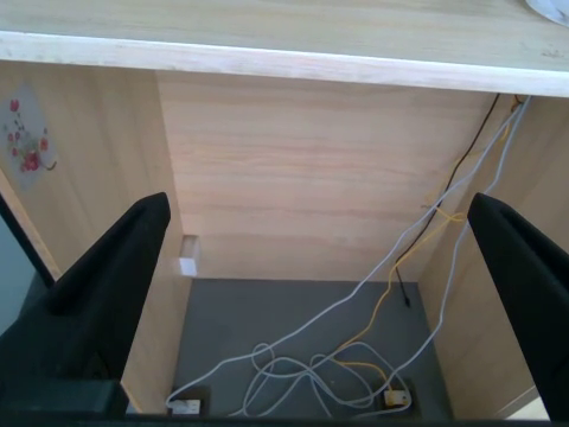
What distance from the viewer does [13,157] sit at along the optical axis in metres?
0.34

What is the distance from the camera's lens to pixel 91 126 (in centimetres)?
50.0

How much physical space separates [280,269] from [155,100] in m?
0.63

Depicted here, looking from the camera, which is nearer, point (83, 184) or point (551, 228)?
point (83, 184)

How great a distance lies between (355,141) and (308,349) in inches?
23.08

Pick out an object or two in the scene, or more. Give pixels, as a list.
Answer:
- cables [318,361]

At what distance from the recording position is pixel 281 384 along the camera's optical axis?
1.05m

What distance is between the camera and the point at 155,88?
30.68 inches

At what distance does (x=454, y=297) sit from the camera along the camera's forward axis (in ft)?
3.43

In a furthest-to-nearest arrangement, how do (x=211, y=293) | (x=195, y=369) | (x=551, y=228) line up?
(x=211, y=293) > (x=195, y=369) > (x=551, y=228)

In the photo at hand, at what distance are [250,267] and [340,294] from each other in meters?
0.29

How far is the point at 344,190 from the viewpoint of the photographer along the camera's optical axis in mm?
997

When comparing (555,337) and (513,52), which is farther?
(513,52)

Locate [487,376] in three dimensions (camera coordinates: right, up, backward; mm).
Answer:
(467, -374, -897)

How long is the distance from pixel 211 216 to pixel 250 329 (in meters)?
0.35

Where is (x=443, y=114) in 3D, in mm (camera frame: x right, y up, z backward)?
(341, 208, -849)

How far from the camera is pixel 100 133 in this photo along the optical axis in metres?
0.53

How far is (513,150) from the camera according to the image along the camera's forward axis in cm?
83.0
